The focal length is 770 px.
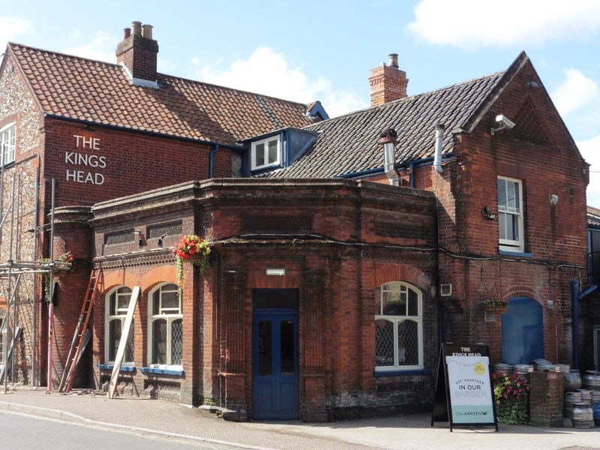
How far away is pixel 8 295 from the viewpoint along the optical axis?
20.5 meters

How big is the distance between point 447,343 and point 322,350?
2.49 meters

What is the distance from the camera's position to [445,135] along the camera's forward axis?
17984 mm

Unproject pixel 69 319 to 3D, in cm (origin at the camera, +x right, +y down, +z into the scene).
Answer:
(-597, 246, 1984)

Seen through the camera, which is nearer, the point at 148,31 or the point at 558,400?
the point at 558,400

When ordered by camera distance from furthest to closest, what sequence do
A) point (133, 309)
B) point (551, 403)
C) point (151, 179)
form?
1. point (151, 179)
2. point (133, 309)
3. point (551, 403)

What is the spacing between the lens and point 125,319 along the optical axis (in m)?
18.6

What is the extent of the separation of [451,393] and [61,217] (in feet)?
36.5

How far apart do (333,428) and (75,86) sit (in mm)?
13896

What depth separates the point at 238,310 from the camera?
15.4 meters

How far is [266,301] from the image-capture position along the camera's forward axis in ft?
51.6

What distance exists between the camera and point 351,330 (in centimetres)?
1573

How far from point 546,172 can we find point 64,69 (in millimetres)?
14604

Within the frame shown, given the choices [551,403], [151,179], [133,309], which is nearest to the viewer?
[551,403]

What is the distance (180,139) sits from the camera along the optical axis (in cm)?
2339

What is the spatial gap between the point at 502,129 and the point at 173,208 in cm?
784

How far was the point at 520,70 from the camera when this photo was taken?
1880cm

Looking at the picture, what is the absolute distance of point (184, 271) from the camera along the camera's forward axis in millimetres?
16578

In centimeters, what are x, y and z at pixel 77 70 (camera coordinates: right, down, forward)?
(-695, -484, 2394)

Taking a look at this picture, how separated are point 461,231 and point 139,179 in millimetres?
10214

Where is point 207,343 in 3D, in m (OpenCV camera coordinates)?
(-1.92, 2.45, 15.88)

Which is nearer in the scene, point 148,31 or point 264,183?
point 264,183

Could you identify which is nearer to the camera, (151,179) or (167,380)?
(167,380)
